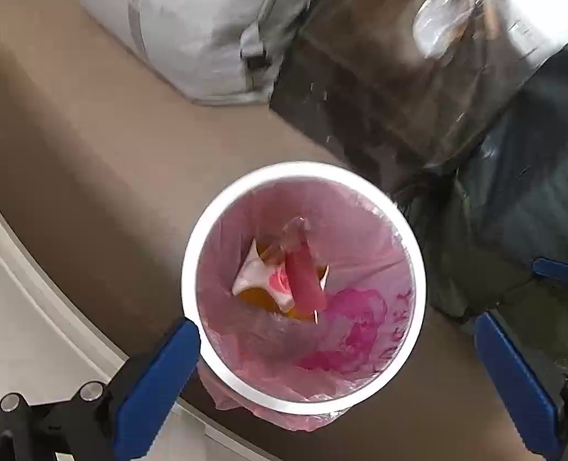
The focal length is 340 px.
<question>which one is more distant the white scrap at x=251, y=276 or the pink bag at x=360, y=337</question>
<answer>the white scrap</answer>
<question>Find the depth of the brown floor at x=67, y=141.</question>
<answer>roughly 566 mm</answer>
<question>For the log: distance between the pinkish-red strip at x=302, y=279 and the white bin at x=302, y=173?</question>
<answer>roughly 209 mm</answer>
